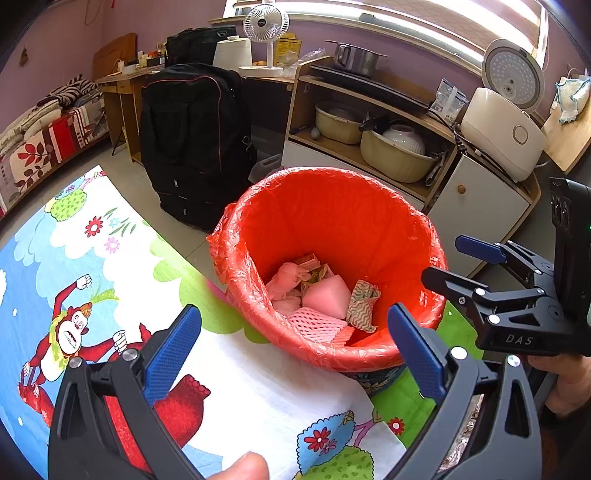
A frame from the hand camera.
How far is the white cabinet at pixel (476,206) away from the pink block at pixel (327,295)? Approx. 47 cm
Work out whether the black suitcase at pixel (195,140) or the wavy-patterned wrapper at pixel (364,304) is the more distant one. The black suitcase
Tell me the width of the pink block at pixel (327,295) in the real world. Approx. 7 cm
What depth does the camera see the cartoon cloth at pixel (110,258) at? Approx. 21 cm
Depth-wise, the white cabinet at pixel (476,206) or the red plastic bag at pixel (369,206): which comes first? The red plastic bag
